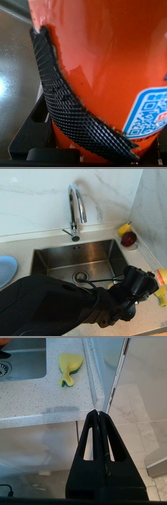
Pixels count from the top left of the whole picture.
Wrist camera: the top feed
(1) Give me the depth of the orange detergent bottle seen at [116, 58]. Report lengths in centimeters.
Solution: Somewhere near 4.7 cm.
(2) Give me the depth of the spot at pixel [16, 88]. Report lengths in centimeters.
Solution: Somewhere near 44.0 cm.
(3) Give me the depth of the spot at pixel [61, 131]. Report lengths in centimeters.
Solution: Somewhere near 7.5 cm.
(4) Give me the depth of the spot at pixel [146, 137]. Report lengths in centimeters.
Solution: Somewhere near 6.9 cm.
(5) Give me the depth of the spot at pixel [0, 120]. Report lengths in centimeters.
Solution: Somewhere near 43.2 cm.
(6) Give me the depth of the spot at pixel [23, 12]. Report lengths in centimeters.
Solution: Somewhere near 36.6 cm.
